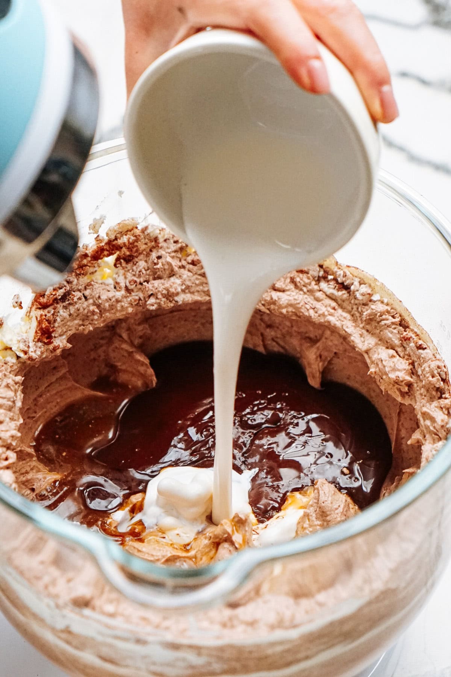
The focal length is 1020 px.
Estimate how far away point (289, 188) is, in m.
0.403
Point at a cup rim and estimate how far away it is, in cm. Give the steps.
Location: (253, 46)
Edge pixels: (127, 103), (369, 115)
Span in pixels = sqrt((369 - 127)**2 + (115 - 103)**2) = 242 px
Real span ~ 8.5 cm
Distance = focal length * real span / span in pixels = 1020 * 8.5 / 242 = 35.8 cm
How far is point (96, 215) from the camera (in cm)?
52.5
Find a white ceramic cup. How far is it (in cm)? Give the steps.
Location: (258, 100)
Edge pixels: (130, 96), (378, 157)
Span in pixels = sqrt((378 - 130)**2 + (157 - 96)**2) = 255 px
Real span ~ 9.6 cm
Distance = focal length * real span / span in pixels = 1020 * 9.6 / 255 = 38.4 cm
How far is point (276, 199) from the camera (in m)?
0.409
